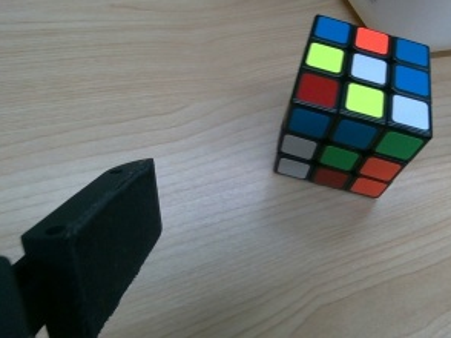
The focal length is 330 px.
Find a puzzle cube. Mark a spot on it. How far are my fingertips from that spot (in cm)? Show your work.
Where the fingertips would meet: pixel (303, 176), depth ≈ 11.4 cm
Puzzle cube: pixel (356, 108), depth ≈ 12.7 cm
Ahead = object depth − fingertip depth = 12.7 − 11.4 = 1.3 cm
Right of the fingertips ≈ 2.2 cm
Down from the fingertips ≈ -2.5 cm
Straight-line distance = √(ahead² + right² + down²) = √(1.3² + 2.2² + (-2.5)²) = 3.6 cm
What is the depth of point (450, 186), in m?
0.183
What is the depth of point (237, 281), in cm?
14.3
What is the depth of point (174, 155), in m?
0.170
